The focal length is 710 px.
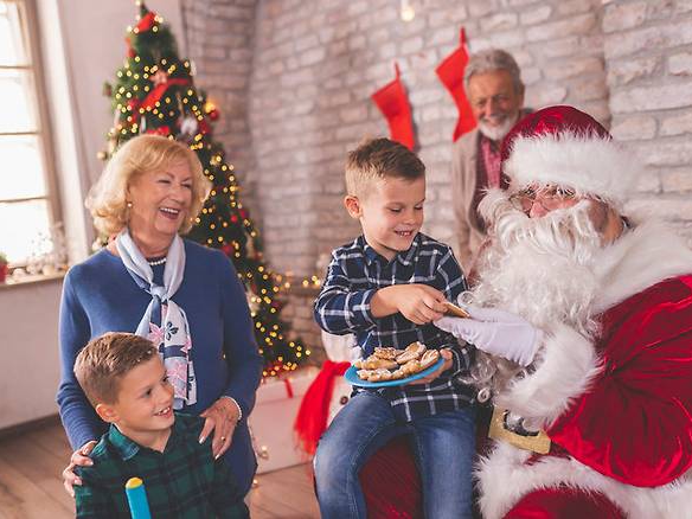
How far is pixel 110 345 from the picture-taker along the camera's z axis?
62.5 inches

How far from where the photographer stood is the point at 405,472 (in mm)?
1758

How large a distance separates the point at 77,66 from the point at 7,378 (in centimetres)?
193

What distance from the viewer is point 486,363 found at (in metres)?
1.74

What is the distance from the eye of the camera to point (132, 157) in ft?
6.61

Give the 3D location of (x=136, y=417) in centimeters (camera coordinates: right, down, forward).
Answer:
(-46, 35, 156)

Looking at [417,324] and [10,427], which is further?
[10,427]

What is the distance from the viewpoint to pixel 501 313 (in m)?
1.59

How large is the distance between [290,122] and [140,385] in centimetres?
388

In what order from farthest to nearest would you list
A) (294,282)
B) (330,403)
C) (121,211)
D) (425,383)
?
(294,282) > (330,403) > (121,211) > (425,383)

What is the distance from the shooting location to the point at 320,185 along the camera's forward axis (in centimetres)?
508

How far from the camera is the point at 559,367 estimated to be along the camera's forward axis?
150 centimetres

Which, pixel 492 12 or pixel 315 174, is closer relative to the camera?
pixel 492 12

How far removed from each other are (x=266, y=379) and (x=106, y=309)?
2016 millimetres

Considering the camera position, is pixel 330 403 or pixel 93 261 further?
pixel 330 403

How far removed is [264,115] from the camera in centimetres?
541

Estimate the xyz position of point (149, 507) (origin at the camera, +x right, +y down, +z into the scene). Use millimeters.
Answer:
(-445, 563, 1605)

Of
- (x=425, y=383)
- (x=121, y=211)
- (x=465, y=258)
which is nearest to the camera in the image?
(x=425, y=383)

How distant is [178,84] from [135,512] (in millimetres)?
2915

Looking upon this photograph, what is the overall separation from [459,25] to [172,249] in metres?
2.67

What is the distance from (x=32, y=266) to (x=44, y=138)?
2.71 feet

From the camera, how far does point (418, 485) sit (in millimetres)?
1749

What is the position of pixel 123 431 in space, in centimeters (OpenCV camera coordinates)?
(-51, 39, 161)
